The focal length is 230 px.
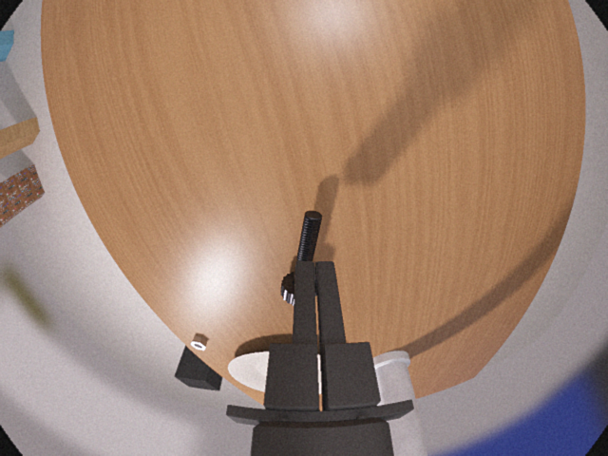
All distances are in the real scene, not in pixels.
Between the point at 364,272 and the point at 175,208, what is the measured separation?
0.22 m

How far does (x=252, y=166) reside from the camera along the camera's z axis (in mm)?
188

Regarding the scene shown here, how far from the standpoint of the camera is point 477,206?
0.20 meters

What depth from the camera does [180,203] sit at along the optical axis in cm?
20.6

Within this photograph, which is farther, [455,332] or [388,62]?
[455,332]

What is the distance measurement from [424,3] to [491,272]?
355 millimetres

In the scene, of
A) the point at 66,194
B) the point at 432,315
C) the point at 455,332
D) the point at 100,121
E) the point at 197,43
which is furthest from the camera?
the point at 66,194

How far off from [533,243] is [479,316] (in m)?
0.17

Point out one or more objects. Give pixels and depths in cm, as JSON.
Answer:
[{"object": "nut", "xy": [199, 341], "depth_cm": 32.7}, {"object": "bolt", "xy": [304, 251], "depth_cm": 20.2}]

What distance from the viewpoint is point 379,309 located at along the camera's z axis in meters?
0.28

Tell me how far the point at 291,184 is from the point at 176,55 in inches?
6.39

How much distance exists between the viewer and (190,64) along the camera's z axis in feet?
0.45

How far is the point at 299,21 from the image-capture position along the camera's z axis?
0.405ft

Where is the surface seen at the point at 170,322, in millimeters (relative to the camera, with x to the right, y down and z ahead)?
(-232, 164, 320)

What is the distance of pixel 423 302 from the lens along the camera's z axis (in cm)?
28.2

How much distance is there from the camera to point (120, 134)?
0.16m

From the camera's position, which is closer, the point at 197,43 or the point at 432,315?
the point at 197,43

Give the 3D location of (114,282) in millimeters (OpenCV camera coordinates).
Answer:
(-1727, 498, 1497)
